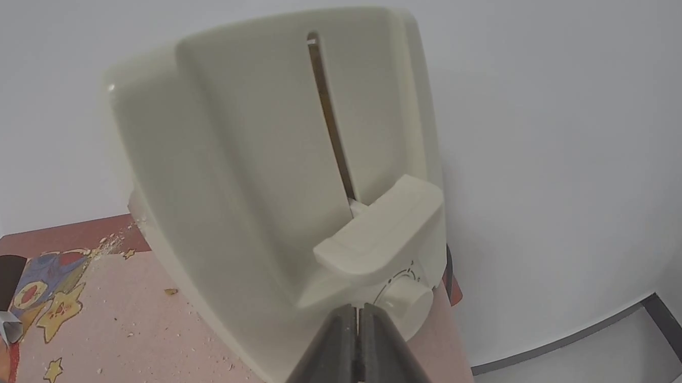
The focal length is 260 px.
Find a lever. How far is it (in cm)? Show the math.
Location: (380, 241)
Edges: (364, 208), (409, 265)
Size in pixels = √((409 − 364)² + (265 − 208)²) = 73 px
True size ≈ 2.5 cm
Distance from the camera = focal length × true size / size in pixels = 260 × 2.5 / 73 = 8.9 cm
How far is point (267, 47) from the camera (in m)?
0.06
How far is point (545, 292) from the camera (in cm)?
46.1
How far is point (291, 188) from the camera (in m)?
0.07
